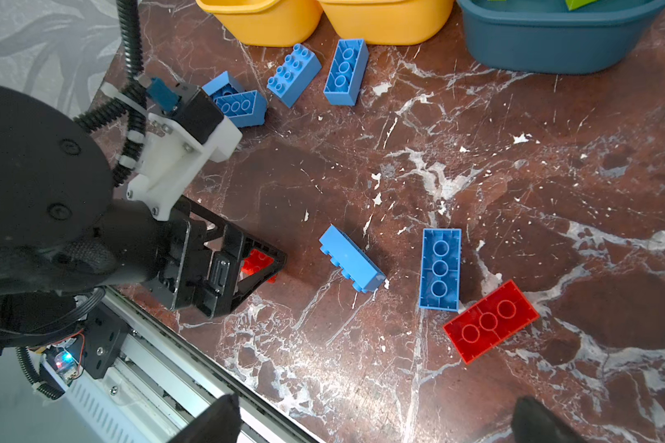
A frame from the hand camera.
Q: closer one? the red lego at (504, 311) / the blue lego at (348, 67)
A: The nearer one is the red lego.
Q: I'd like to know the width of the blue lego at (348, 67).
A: 39 mm, roughly.
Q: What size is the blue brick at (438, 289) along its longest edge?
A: About 65 mm.
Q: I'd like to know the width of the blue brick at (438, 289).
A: Around 32 mm across.
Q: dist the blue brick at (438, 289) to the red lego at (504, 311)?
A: Close to 52 mm.
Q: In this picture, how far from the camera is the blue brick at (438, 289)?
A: That's 237 mm.
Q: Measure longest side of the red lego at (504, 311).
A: It measures roughly 63 mm.
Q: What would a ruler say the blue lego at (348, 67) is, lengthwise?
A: I'd say 72 mm.
